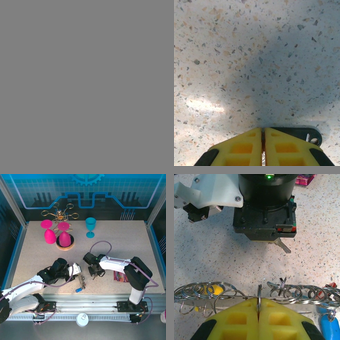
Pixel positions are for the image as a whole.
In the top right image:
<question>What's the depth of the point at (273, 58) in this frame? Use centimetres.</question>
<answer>9.0 cm.</answer>
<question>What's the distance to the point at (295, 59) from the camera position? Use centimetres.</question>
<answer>9.0 cm.</answer>
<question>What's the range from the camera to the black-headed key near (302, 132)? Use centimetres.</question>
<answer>10.1 cm.</answer>
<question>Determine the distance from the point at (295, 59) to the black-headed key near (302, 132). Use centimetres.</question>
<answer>5.5 cm.</answer>
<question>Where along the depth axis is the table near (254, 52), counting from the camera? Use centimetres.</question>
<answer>8.9 cm.</answer>
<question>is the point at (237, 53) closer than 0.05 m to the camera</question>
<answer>Nope.</answer>
